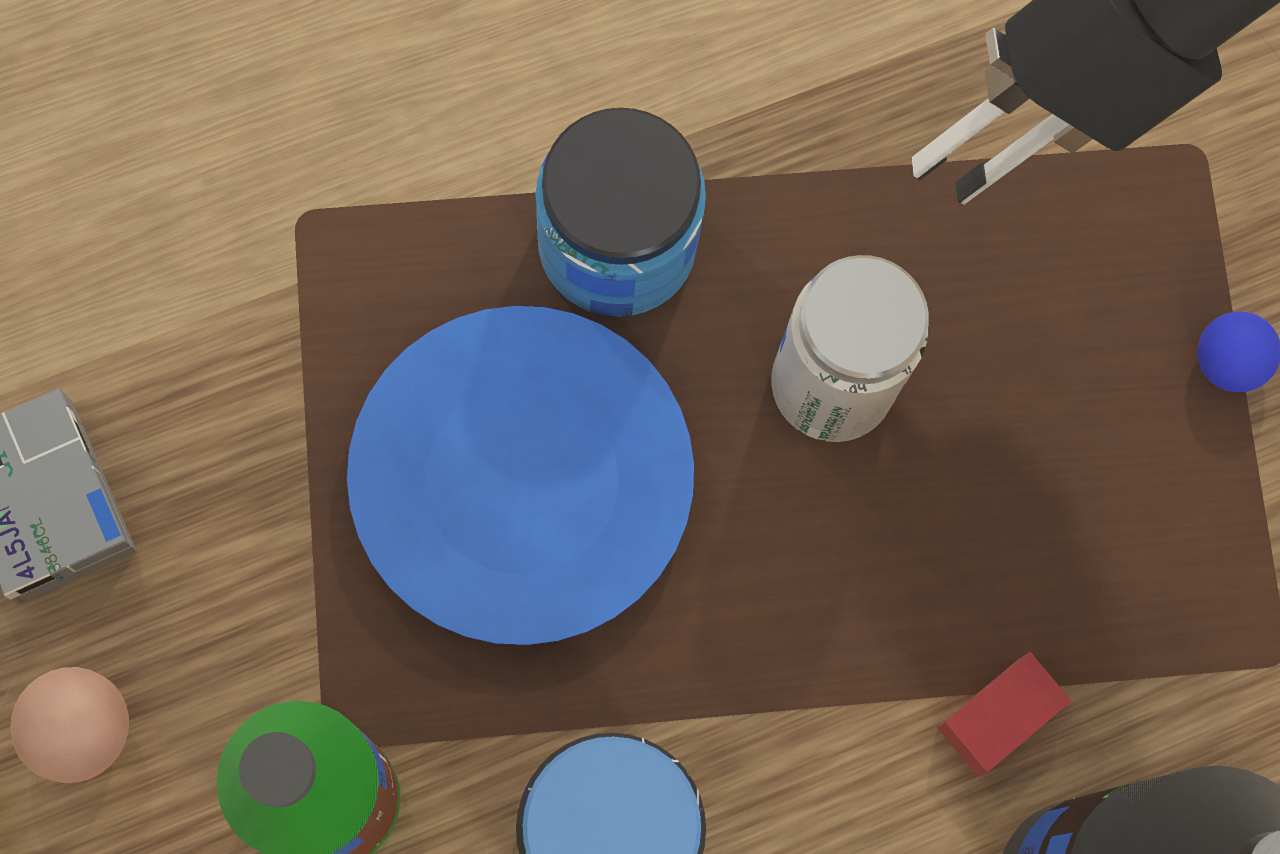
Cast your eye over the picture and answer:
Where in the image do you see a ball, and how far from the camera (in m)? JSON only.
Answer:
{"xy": [1239, 352], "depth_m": 1.081}

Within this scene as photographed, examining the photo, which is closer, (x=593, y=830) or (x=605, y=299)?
(x=593, y=830)

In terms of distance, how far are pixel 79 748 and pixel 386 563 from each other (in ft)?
0.574

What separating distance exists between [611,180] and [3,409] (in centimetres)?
34.6

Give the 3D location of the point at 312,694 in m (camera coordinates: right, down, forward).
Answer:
(-0.168, 0.137, 1.065)

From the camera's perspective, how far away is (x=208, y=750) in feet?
3.467

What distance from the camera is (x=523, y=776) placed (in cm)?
105.9

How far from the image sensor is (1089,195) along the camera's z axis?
3.746ft

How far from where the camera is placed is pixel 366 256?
1.120 m

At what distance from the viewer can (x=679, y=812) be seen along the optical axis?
3.000 ft

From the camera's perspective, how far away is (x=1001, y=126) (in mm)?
1150

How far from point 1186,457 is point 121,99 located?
125.4 cm

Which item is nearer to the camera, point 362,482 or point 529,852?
point 529,852

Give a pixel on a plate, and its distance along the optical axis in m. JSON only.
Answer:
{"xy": [520, 475], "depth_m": 1.091}

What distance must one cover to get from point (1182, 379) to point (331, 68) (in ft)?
3.733

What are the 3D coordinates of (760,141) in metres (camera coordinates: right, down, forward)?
(0.066, -0.157, 1.143)

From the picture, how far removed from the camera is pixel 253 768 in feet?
2.786

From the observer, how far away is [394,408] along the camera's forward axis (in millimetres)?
1085
